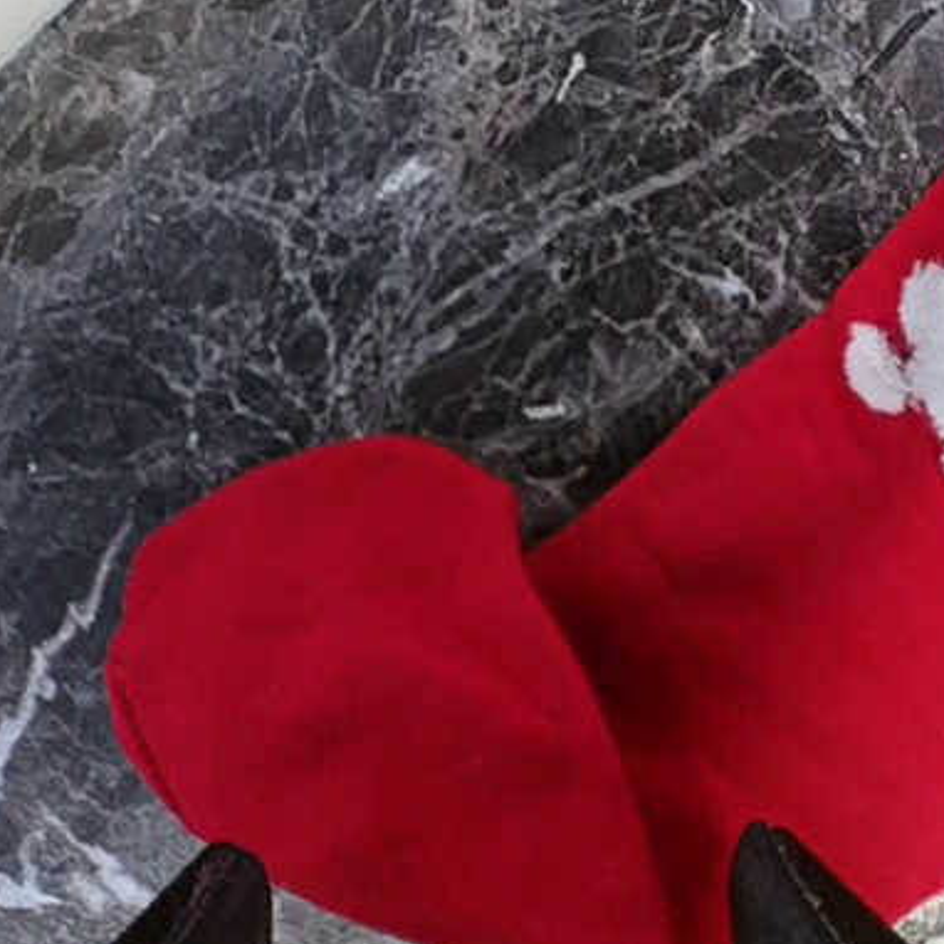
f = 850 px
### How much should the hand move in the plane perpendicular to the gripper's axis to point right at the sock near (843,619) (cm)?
right 4.6 cm; up 1.9 cm

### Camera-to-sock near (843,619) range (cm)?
~10.4 cm

